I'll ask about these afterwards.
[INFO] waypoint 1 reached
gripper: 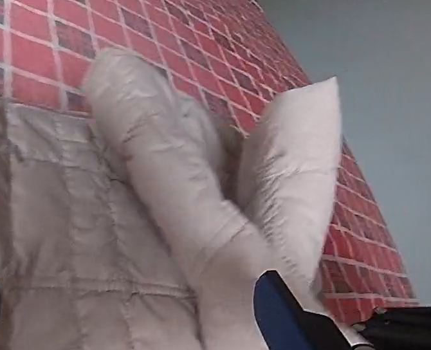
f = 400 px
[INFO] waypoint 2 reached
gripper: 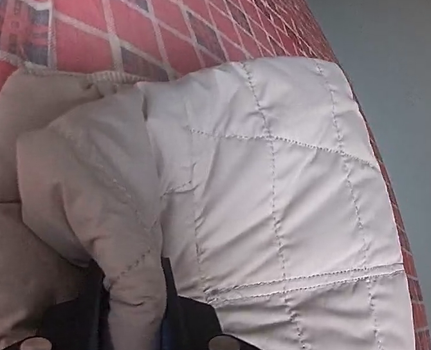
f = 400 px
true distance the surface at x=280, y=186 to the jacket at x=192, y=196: 45 mm
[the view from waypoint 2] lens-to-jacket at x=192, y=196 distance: 155 mm
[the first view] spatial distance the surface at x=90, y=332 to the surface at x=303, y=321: 95 mm
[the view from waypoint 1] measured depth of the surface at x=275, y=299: 103 mm
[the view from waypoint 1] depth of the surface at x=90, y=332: 146 mm
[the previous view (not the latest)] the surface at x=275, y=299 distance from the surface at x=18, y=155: 135 mm
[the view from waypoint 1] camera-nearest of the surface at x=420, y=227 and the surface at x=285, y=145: The surface at x=285, y=145
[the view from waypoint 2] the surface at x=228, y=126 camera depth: 173 mm
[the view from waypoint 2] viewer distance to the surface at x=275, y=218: 171 mm
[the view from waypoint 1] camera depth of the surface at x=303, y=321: 92 mm
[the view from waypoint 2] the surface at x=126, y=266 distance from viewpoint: 100 mm
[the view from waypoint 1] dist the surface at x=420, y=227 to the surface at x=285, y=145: 1143 mm
